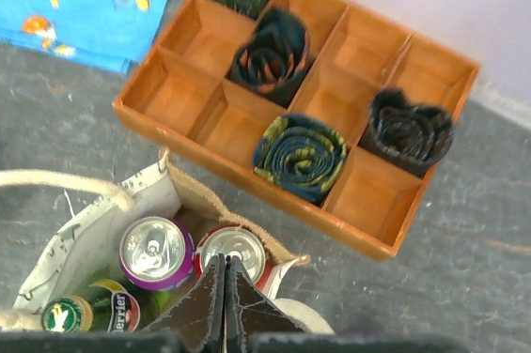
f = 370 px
**Is the purple can at (155,252) beyond where the jaws end up after a 0.2 m advance along their pointing direction? Reply YES or NO.**
NO.

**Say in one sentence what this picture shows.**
A gripper is over a fabric bag holding drink cans and a green bottle, next to an orange-brown divided tray with rolled-up fabric in some of its compartments.

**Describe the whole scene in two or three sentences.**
An orange-brown tray split into compartments sits on a grey surface, with dark, patterned rolls of fabric in some compartments and others empty. Below it, an open fabric bag with rope-like handles holds cans and a green bottle, with the dark gripper at the bottom edge. A bright blue patterned cloth lies in the top left corner.

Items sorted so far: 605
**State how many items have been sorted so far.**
605 items

**How much more must the gripper move forward for its fingers to be level with the red can at (248,246), in m?**
0.094 m.

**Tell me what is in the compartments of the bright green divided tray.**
The tray is orange-brown; it holds rolled fabric.

